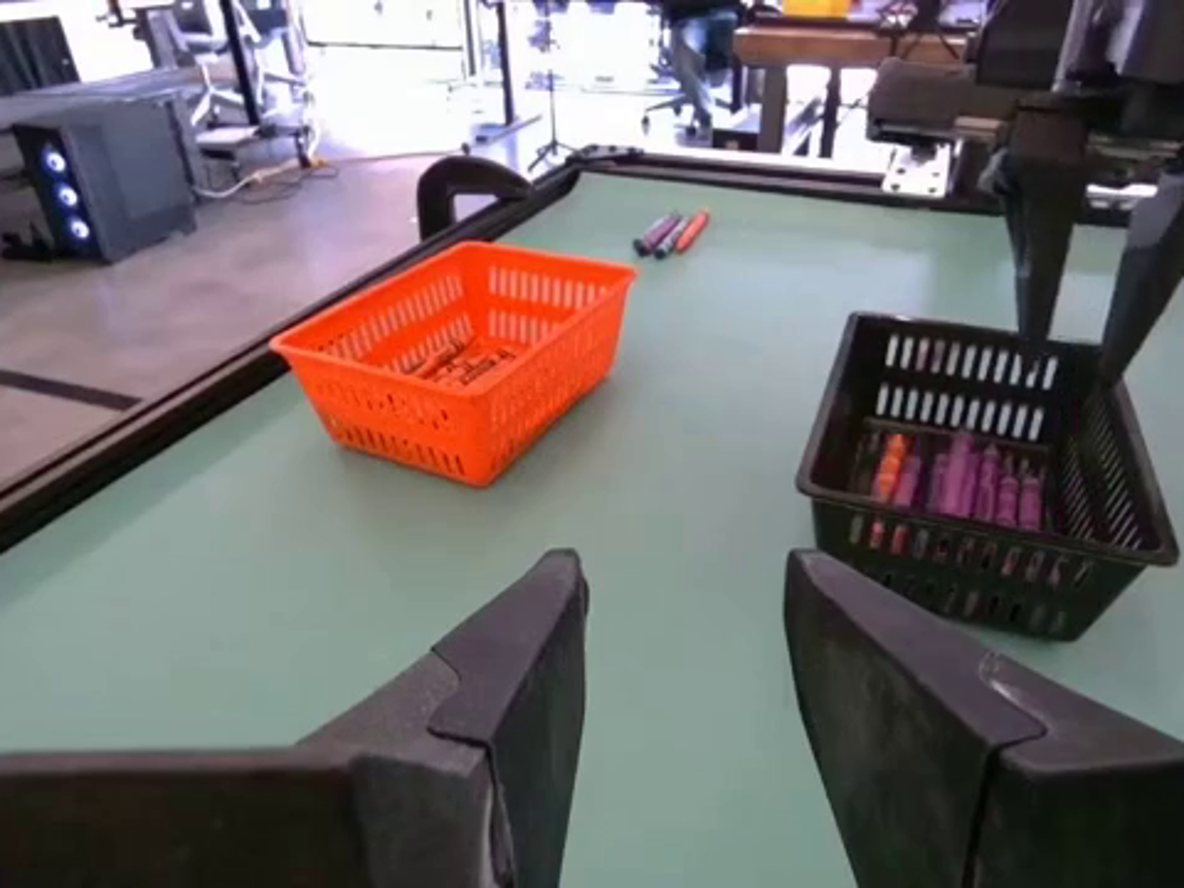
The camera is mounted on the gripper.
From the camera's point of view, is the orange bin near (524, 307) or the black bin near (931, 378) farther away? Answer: the orange bin
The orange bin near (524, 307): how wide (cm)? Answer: approx. 17.4 centimetres
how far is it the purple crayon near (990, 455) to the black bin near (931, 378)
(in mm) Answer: approx. 48 millimetres
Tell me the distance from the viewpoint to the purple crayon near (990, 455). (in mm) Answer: approx. 371 millimetres
